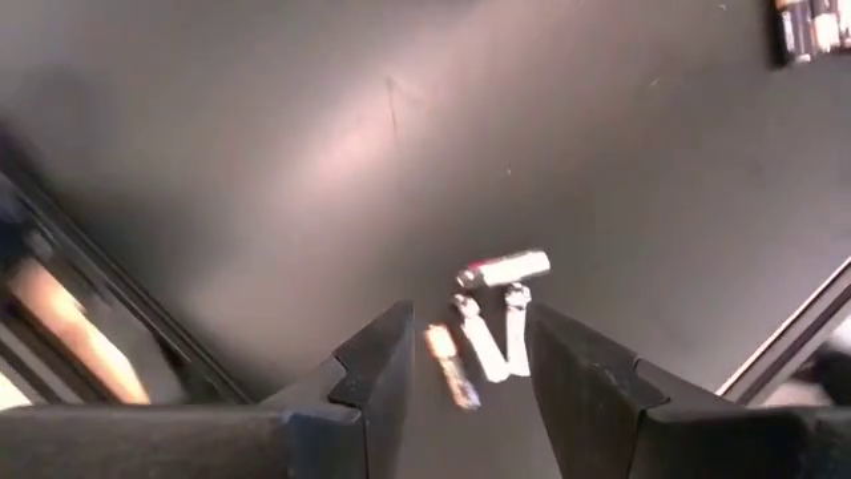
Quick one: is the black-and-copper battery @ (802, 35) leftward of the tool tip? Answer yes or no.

No

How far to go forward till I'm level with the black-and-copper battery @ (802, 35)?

Close to 178 millimetres.

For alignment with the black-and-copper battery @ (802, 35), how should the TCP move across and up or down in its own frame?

The gripper should go 206 millimetres right and 85 millimetres up.

